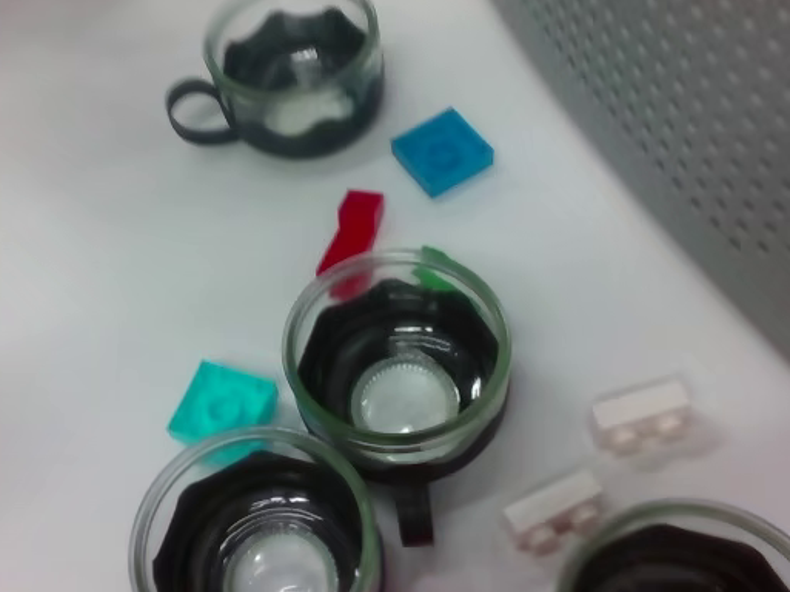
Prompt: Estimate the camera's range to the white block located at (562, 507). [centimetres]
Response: The depth is 30.7cm.

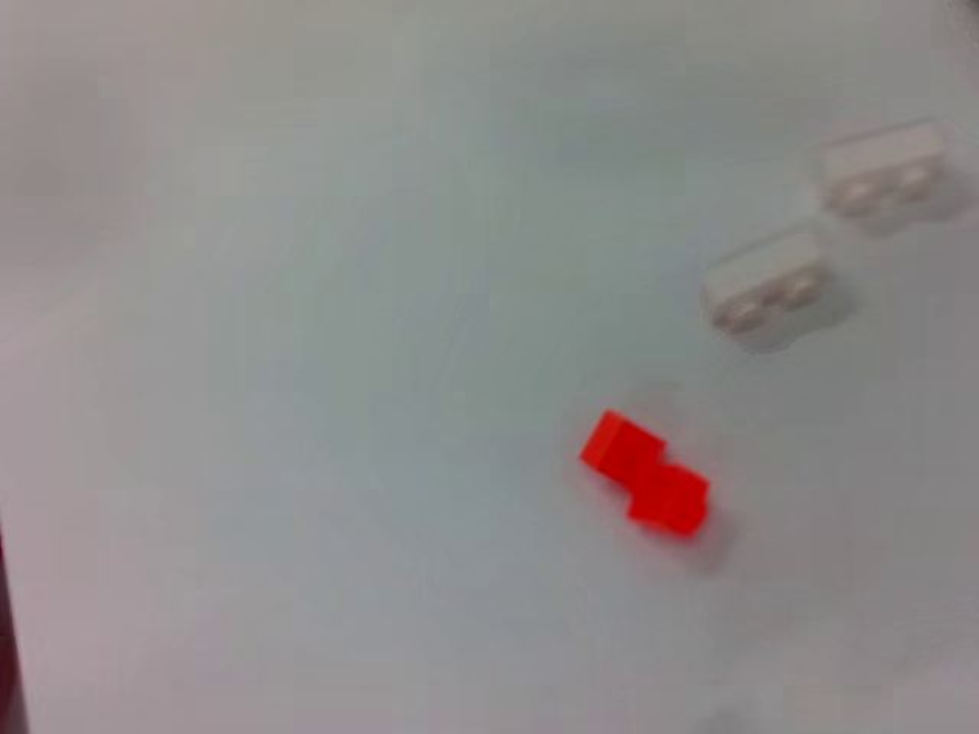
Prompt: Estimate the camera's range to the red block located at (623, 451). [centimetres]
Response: The depth is 23.9cm.

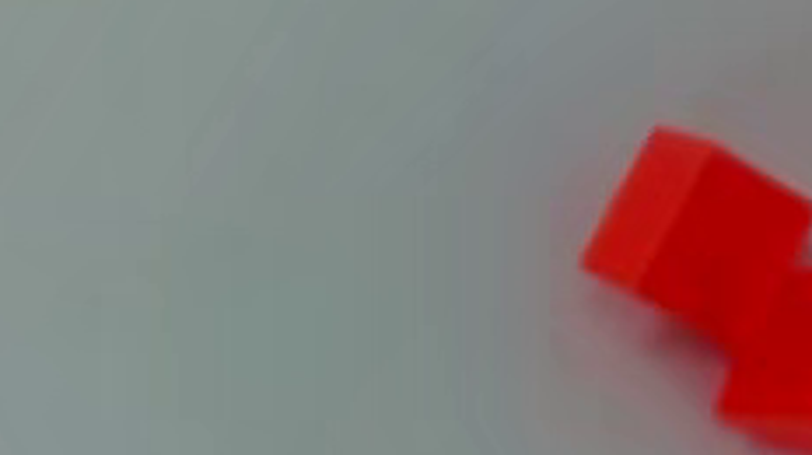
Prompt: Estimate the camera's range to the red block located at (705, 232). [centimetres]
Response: The depth is 20.5cm.

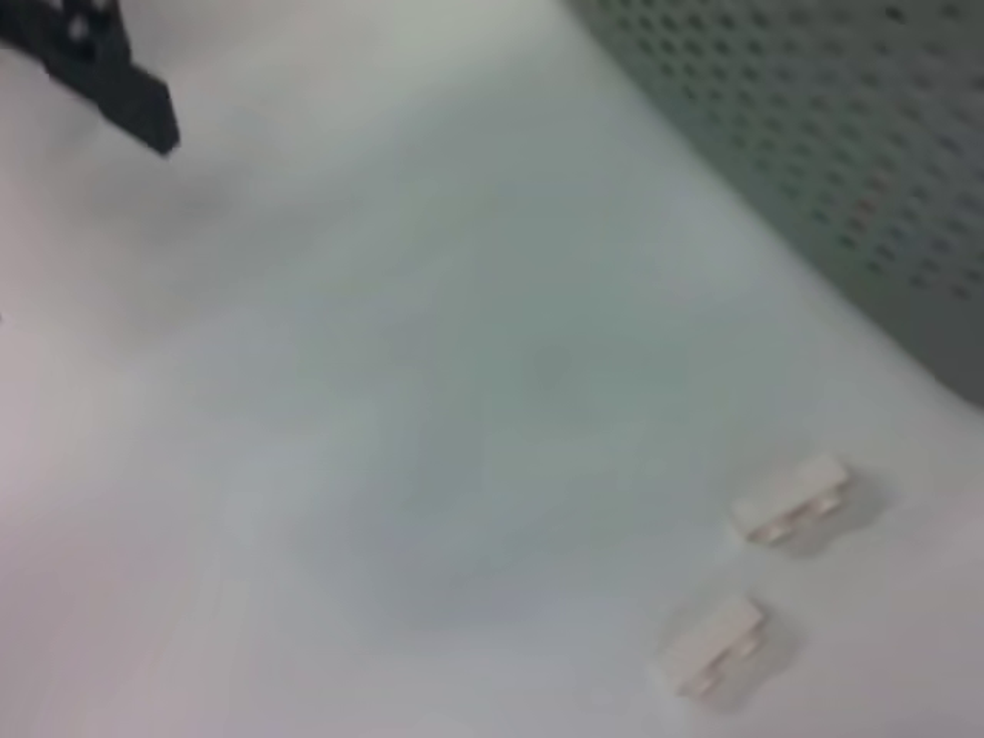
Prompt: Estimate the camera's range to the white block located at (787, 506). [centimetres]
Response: The depth is 26.3cm.

